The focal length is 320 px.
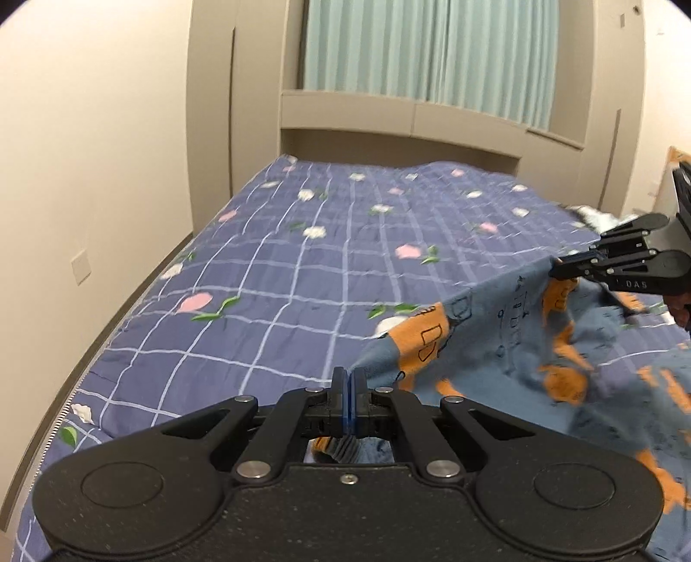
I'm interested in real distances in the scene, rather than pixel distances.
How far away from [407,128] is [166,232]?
1.339 meters

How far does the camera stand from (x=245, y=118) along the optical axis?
1422mm

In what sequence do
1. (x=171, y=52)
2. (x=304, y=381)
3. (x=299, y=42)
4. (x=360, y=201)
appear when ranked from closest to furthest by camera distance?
(x=304, y=381)
(x=360, y=201)
(x=171, y=52)
(x=299, y=42)

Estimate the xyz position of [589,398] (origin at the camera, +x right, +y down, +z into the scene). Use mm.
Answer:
(259, 109, 265)

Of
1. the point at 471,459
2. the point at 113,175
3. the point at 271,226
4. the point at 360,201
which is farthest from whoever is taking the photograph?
the point at 113,175

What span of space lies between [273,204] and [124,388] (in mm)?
549

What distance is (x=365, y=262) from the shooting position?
19.05 inches

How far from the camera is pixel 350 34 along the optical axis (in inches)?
59.87

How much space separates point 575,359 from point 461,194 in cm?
69.7

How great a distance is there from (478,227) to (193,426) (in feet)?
2.381

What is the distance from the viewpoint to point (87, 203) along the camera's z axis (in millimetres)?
826

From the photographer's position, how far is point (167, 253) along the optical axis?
145.4cm

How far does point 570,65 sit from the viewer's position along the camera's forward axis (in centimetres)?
136.0

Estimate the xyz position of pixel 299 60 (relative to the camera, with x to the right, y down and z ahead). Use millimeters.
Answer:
(-308, -1480, 1599)

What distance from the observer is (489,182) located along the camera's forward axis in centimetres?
101.7

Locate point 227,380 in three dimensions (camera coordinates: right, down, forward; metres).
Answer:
(-0.108, 0.073, 0.265)

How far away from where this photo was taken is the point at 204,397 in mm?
245

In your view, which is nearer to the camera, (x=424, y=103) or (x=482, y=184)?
(x=482, y=184)

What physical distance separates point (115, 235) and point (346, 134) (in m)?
1.270

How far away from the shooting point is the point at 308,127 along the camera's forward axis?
58.25 inches

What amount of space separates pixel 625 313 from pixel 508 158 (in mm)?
1547

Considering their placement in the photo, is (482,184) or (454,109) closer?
(482,184)

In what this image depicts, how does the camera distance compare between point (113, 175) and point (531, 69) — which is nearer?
point (113, 175)
